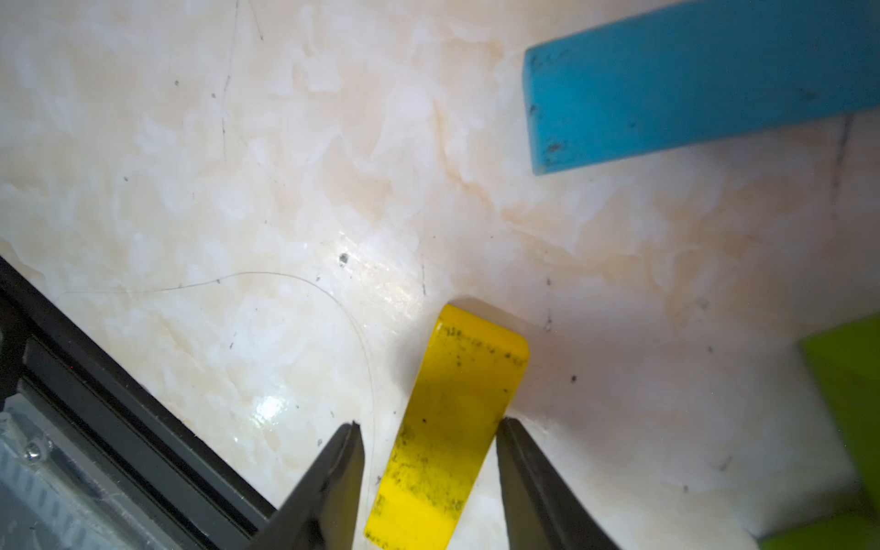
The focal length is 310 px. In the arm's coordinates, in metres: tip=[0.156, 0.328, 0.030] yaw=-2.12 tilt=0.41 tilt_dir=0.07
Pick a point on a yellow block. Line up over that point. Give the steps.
Yellow block: at (475, 361)
Going straight down, the gripper lands at: (436, 425)
Gap right in the image ≈ 0.013 m
Gap up in the image ≈ 0.023 m
Image right, in the arm's axes = (cos(yaw), sin(yaw)) = (cos(-2.12), sin(-2.12)) = (-0.522, -0.853)
Image up, in the arm's axes = (-sin(yaw), cos(yaw)) = (0.853, -0.522)
Move = gap right × image right + gap up × image up = 0.013 × (-0.522, -0.853) + 0.023 × (0.853, -0.522) = (0.013, -0.023) m
Goal = tip + move = (0.156, 0.328) + (0.013, -0.023) = (0.169, 0.305) m
Length of the move = √(0.013² + (-0.023)²) = 0.026 m
Lined up before the move (within 0.02 m)? 0.026 ≥ 0.02, so no
